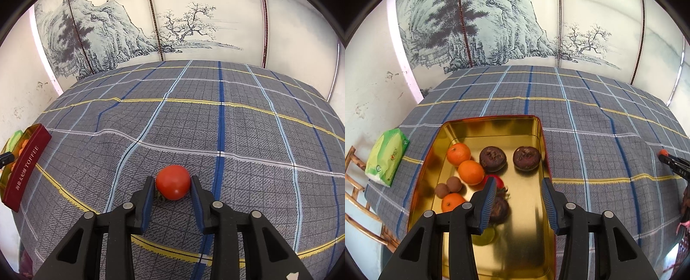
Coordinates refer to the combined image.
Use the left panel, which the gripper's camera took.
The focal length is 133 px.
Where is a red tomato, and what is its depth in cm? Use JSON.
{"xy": [173, 185], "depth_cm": 10.3}
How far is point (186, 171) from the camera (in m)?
0.113
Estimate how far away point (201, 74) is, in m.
0.311
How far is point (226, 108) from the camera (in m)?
0.198
